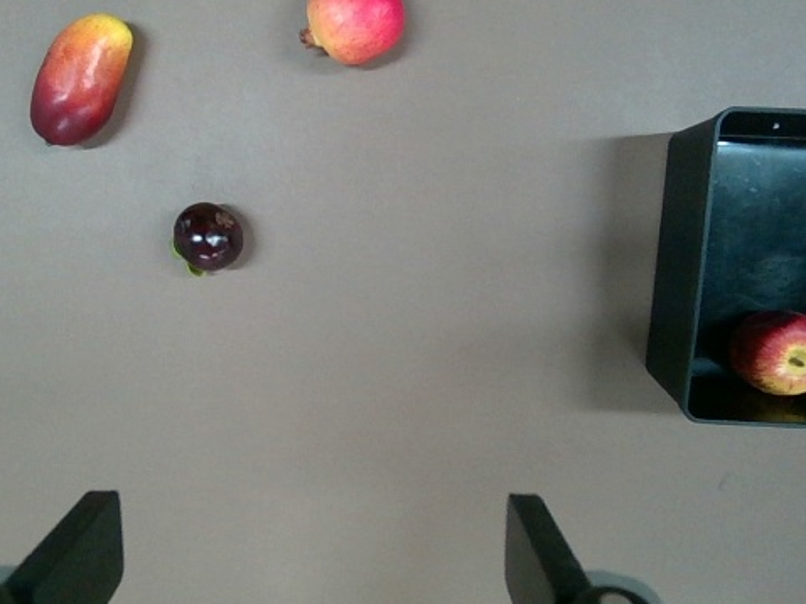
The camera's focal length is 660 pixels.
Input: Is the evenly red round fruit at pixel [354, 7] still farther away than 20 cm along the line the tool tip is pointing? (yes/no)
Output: Yes
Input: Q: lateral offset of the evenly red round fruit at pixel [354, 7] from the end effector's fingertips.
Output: 1.0 cm right
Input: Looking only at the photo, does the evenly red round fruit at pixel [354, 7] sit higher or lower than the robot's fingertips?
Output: Higher
